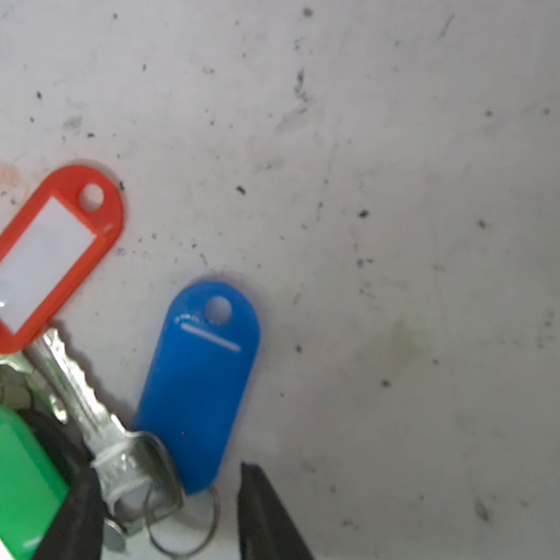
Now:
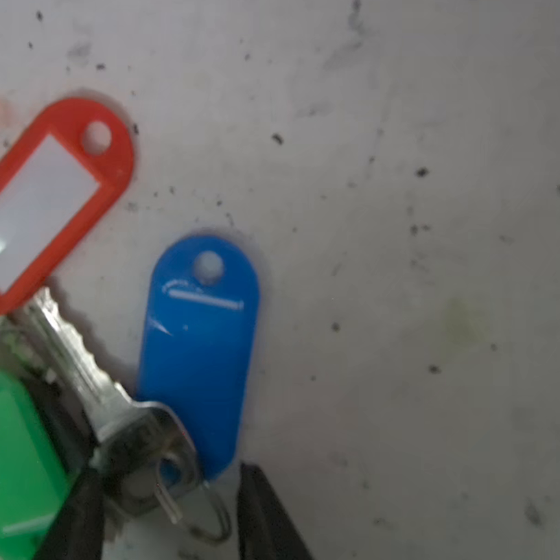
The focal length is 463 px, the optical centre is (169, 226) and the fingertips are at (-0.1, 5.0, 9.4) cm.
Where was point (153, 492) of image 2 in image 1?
[141, 513]
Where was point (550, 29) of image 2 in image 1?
[461, 92]
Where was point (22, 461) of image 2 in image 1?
[29, 484]
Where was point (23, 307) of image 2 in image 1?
[33, 344]
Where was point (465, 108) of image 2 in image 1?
[396, 159]
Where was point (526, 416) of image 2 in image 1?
[469, 422]
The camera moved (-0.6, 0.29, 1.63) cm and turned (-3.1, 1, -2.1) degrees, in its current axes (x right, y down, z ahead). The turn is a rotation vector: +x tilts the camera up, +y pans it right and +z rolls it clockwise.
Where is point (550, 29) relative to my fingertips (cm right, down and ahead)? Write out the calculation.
Match in image 1: (461, 92)
Lens distortion: small
Corrected for the turn = (461, 92) rotated by (3.1, -1, 2.1) degrees = (460, 77)
Shift in x = 460 - 550 = -90 px
Pixels from centre = 460 - 169 = 291 px
Depth = (focal length × move right - pixels from centre × move ahead) / shift = (463 × (-0.6) - 291 × 1.63) / (-90) = (-277.8 - 474.33) / (-90) = -752.13 / (-90) = 8.4 cm
Right of the camera ≈ 6.9 cm
Down from the camera ≈ -3.4 cm
Offset = (right, down, depth) - fingertips = (6.9, -3.4, 8.4) - (-0.1, 5.0, 9.4) = (7.0, -8.4, -1.0) cm
Would closing now pinch that exact spot? no
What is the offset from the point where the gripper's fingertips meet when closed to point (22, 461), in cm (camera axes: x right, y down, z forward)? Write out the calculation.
Match in image 1: (29, 484)
Lens distortion: small, but non-square pixels can throw off triangulation
Estimated depth ≈ 9.3 cm
Right of the camera ≈ -2.9 cm
Down from the camera ≈ 4.4 cm
Offset = (right, down, depth) - fingertips = (-2.9, 4.4, 9.3) - (-0.1, 5.0, 9.4) = (-2.8, -0.6, -0.1) cm
Would closing now pinch that exact spot? maybe
